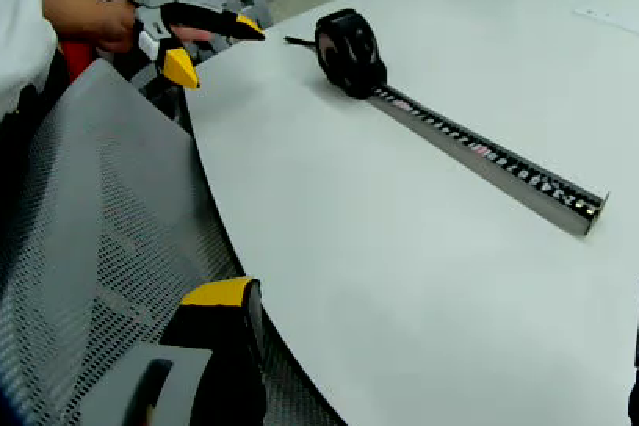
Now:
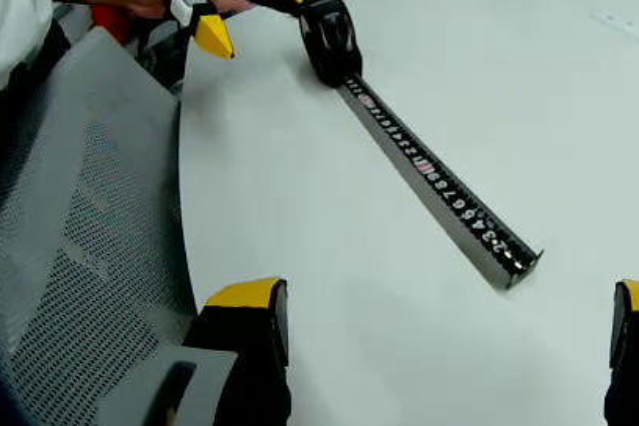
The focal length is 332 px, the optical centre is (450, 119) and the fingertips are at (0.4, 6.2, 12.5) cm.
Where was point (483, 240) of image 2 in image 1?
[555, 198]
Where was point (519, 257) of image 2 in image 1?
[590, 204]
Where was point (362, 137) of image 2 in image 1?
[408, 137]
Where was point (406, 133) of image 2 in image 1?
[452, 126]
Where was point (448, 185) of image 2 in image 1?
[508, 161]
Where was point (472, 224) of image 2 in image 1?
[541, 187]
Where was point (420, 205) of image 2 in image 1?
[485, 183]
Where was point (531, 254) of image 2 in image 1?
[598, 200]
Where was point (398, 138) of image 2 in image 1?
[447, 131]
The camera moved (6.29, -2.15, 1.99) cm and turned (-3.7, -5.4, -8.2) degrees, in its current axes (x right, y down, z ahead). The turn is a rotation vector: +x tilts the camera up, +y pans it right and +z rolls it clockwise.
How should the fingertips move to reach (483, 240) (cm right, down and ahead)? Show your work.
In image 1: (555, 198)
Lens distortion: small
Corrected for the turn = (555, 198) rotated by (3.7, 5.4, 8.2) degrees = (577, 195)
Parallax in x = 577 − 483 = 94 px
Pixels from centre = 577 − 450 = 127 px
Depth = (focal length × move right − pixels from centre × move ahead) ÷ parallax = (332 × 6.29 − 127 × 1.99) ÷ 94 = (2088.28 − 252.73) ÷ 94 = 1835.55 ÷ 94 = 19.5 cm
Right of the camera ≈ 2.0 cm
Down from the camera ≈ 7.5 cm
From the fingertips = (right, down, depth) − fingertips = (2.0, 7.5, 19.5) − (0.4, 6.2, 12.5) = (1.6, 1.3, 7.0) cm
Would the fingertips close on that exact spot? no
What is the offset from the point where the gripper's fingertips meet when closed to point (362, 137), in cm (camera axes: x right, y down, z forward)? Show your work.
In image 1: (408, 137)
Lens distortion: small
Corrected for the turn = (408, 137) rotated by (3.7, 5.4, 8.2) degrees = (439, 112)
Parallax in x = 439 − 362 = 77 px
Pixels from centre = 439 − 450 = -11 px
Depth = (focal length × move right − pixels from centre × move ahead) ÷ parallax = (332 × 6.29 − (-11) × 1.99) ÷ 77 = (2088.28 − (-21.89)) ÷ 77 = 2110.17 ÷ 77 = 27.4 cm
Right of the camera ≈ -7.5 cm
Down from the camera ≈ 1.5 cm
From the fingertips = (right, down, depth) − fingertips = (-7.5, 1.5, 27.4) − (0.4, 6.2, 12.5) = (-7.9, -4.7, 14.9) cm
Would the fingertips close on that exact spot? no
